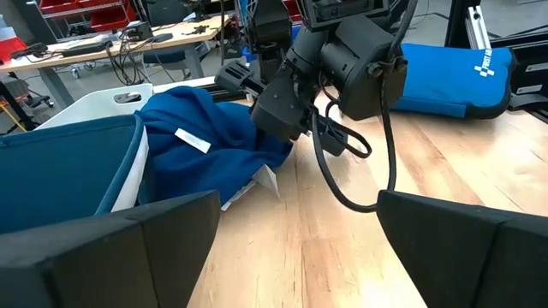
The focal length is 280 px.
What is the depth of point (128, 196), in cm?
20.9
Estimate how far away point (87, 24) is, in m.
3.60
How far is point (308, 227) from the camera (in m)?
0.29
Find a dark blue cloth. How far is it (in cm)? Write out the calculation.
Pixel: (193, 171)
Edge pixels: (204, 90), (230, 197)
Size in the image = √((230 - 204)² + (197 - 90)²) = 110 px
Physical size ≈ 12.4 cm
Depth = focal length · physical size / size in the image = 280 · 12.4 / 110 = 31.6 cm
